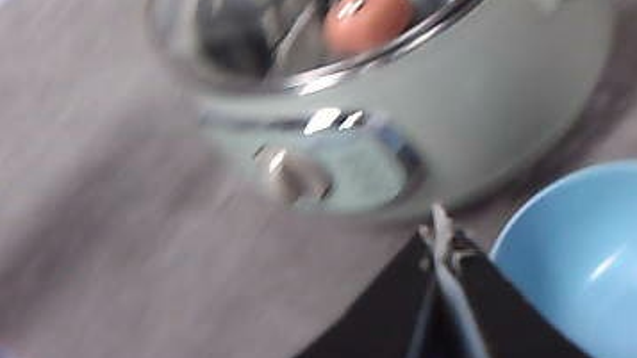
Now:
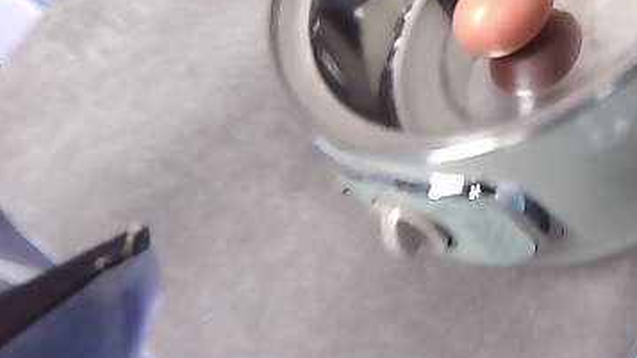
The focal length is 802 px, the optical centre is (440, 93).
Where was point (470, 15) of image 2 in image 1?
[342, 8]
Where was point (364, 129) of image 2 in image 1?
[246, 81]
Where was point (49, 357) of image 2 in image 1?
on the gripper
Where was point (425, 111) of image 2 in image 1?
hidden
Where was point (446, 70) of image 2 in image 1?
hidden
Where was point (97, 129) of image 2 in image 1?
out of view
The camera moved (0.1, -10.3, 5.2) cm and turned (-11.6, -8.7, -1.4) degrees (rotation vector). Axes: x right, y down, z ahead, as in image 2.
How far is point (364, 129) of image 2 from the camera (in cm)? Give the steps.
Match in image 1: (246, 81)
Lens distortion: small
Corrected for the turn = (246, 81) rotated by (11.6, 8.7, 1.4) degrees = (371, -85)
Shift in y = -85 - 129 = -214 px
Pixels from centre = -85 - 93 = -178 px
Depth = (focal length * move down - pixels from centre * move ahead) / shift = (802 * (-10.3) - (-178) * 5.2) / (-214) = (-8260.6 - (-925.6)) / (-214) = -7335 / (-214) = 34.3 cm
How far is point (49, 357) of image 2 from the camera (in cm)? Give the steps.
Match in image 1: it moves with the camera, so can't triangulate
Estimated depth: about 9.6 cm
